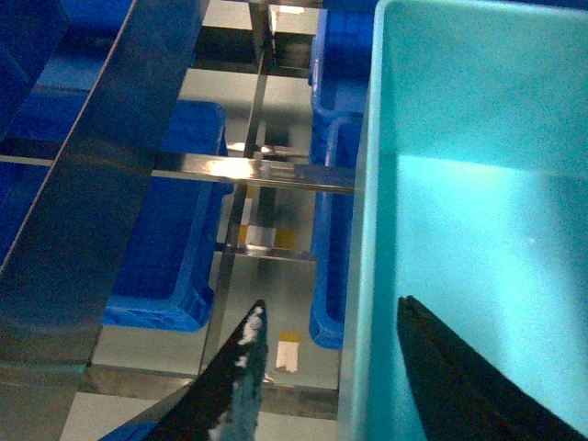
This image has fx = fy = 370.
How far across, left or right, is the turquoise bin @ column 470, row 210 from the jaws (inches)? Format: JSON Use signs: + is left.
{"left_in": -3.9}

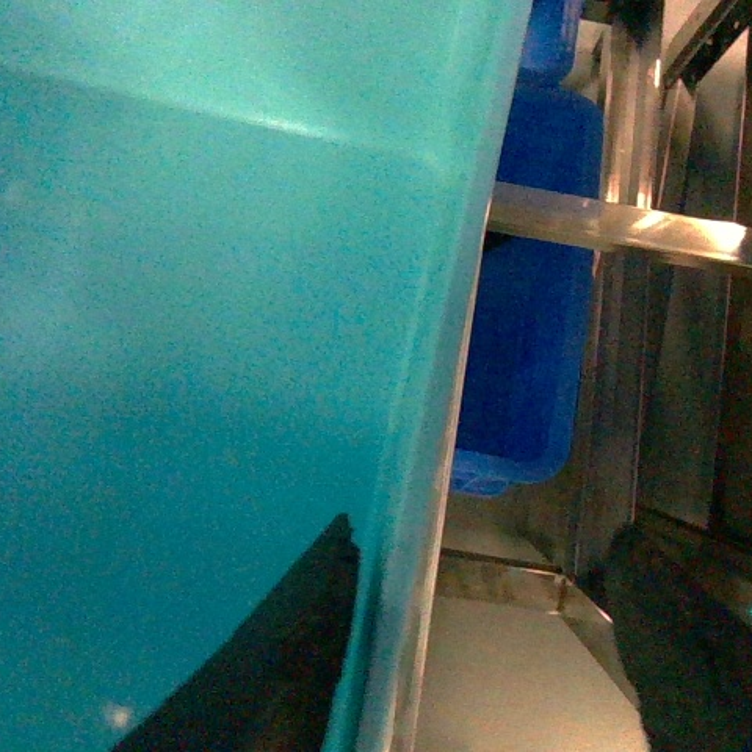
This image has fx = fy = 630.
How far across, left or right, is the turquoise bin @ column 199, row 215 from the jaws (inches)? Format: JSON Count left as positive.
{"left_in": 3.0}

